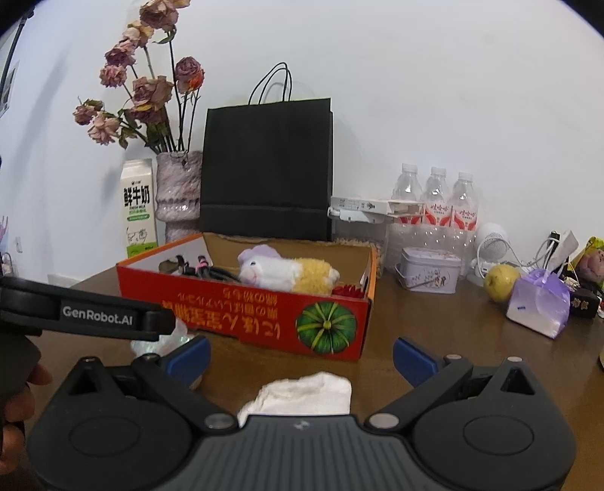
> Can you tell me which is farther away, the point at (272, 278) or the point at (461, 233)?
Farther: the point at (461, 233)
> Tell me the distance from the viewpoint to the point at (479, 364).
The point at (479, 364) sits about 10.1 inches away.
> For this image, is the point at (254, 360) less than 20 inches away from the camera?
Yes
